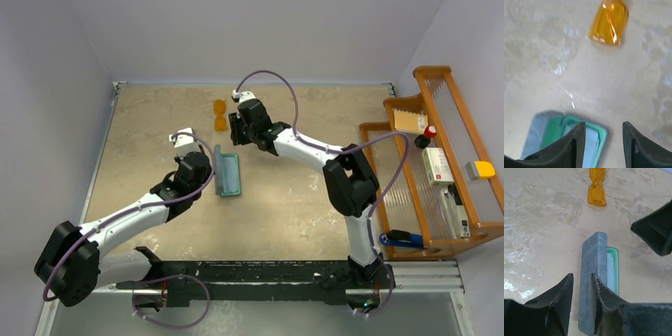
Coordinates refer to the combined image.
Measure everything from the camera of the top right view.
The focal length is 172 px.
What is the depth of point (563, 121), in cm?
22.5
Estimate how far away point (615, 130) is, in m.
0.240
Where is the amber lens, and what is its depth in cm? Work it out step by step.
Location: (609, 22)
Endpoints: (595, 16), (626, 26)
Size in the image = √((626 − 595)² + (26 − 16)²) = 33 px
Real size ≈ 4.7 cm
Distance = focal length × real size / size in the image = 172 × 4.7 / 33 = 24.5 cm
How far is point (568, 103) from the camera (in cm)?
25.3
